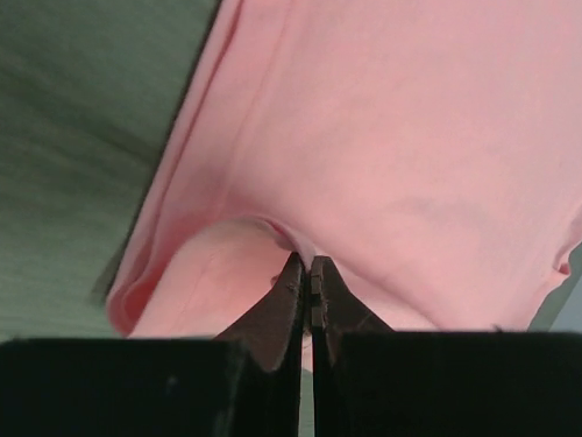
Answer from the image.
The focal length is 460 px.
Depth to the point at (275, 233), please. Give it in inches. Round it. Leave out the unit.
7
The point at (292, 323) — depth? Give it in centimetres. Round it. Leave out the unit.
9
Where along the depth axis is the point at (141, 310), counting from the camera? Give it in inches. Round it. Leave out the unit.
7
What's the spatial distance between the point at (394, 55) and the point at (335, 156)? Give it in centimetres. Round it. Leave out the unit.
5
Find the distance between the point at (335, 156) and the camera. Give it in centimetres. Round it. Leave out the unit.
21
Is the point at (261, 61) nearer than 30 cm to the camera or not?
yes
